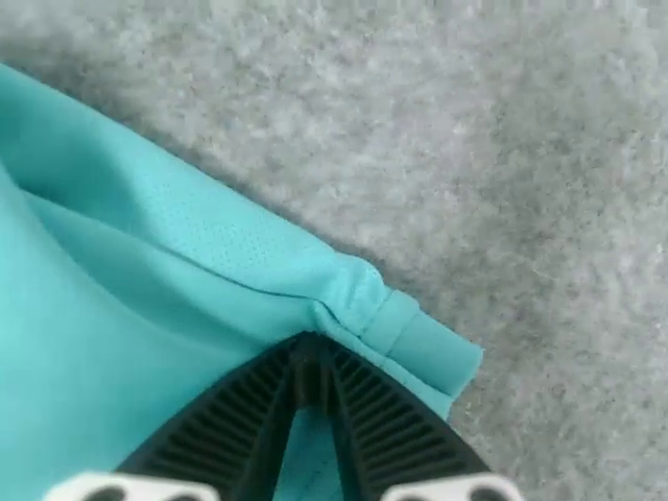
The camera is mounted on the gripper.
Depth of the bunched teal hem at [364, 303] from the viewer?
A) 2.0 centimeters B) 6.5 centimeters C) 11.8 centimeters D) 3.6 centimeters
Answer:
C
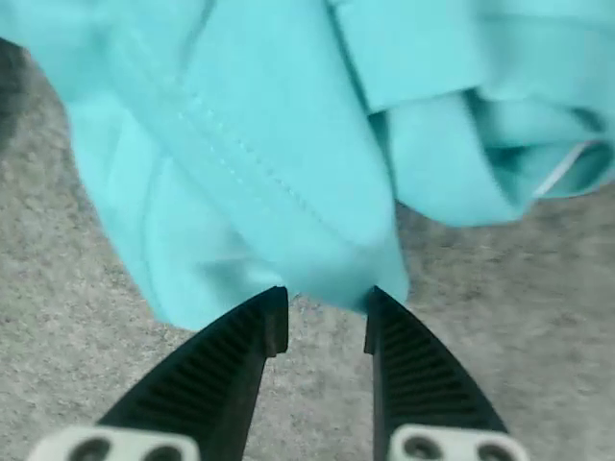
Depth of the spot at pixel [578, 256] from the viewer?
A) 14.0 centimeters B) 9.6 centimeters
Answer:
A
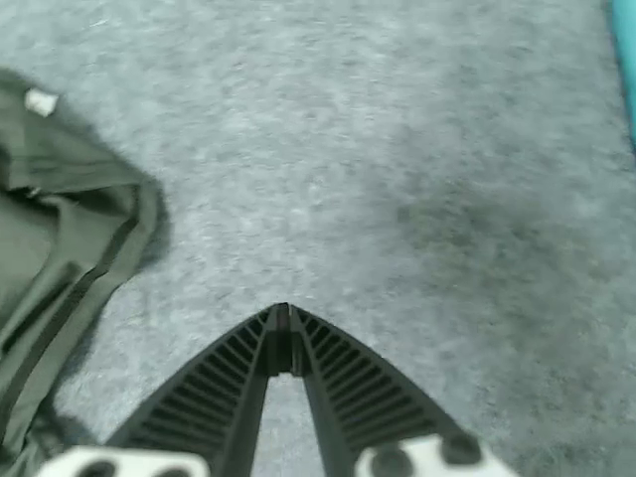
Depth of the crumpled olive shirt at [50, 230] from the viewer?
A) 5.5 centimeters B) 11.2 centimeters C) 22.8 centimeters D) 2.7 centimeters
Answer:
C
